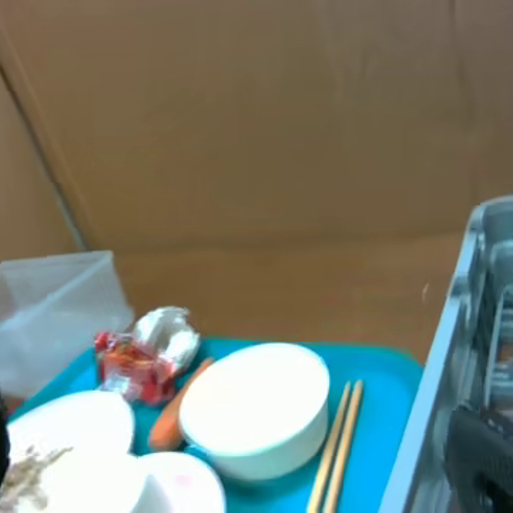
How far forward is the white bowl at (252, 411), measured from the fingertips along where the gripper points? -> 20.3 centimeters
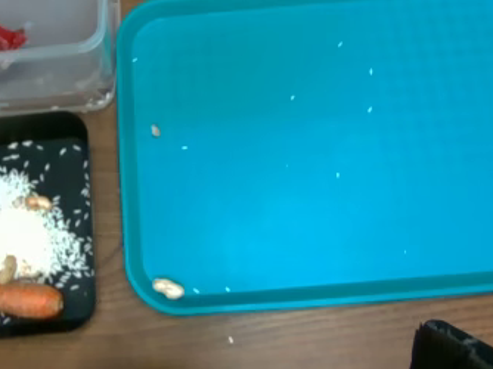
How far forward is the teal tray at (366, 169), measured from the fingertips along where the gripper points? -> 31.8 centimeters
